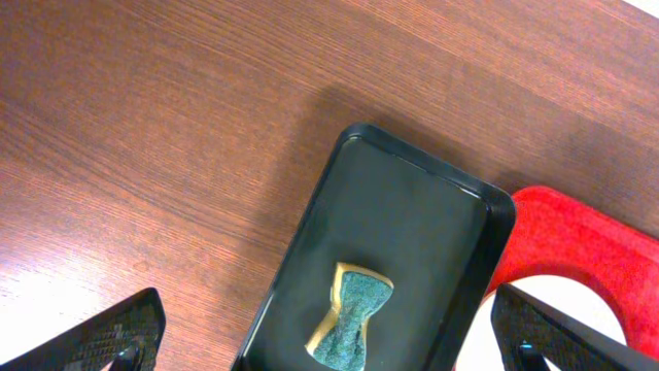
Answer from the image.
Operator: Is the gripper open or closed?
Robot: The gripper is open.
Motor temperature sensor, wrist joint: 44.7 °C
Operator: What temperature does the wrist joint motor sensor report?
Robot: 44.7 °C
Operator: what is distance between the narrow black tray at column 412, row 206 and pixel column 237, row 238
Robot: 17.9 centimeters
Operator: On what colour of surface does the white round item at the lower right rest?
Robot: A red surface
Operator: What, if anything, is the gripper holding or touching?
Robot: Nothing
